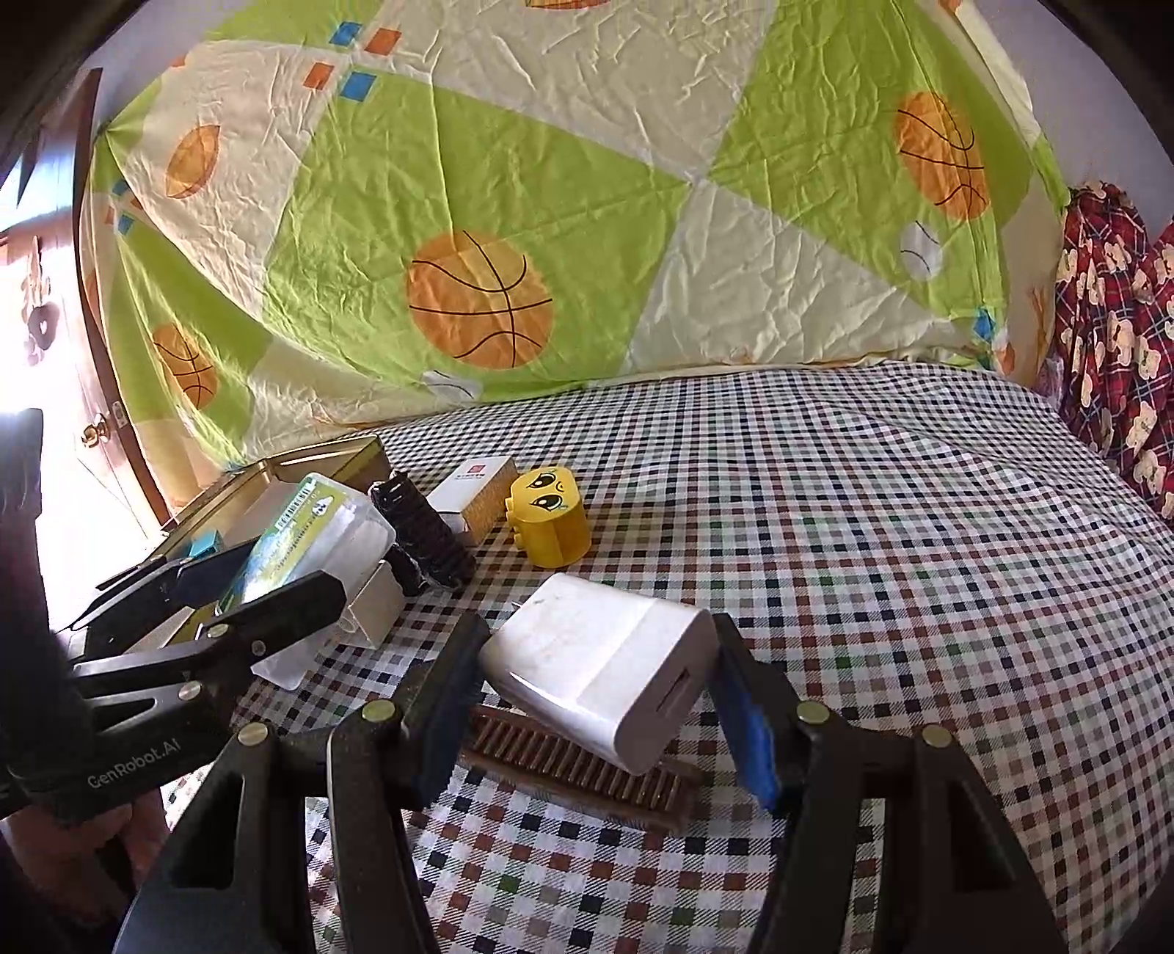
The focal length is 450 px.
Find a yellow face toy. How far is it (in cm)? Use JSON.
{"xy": [550, 518], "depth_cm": 22.6}
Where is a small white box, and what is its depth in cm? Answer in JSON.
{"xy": [477, 485], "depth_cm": 28.6}
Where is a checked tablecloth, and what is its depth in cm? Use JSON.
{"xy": [880, 551], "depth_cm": 19.6}
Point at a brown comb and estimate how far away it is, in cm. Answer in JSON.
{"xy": [580, 771], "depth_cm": 12.6}
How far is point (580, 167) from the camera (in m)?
0.337
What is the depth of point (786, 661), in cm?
16.0
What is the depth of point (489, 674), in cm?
10.0
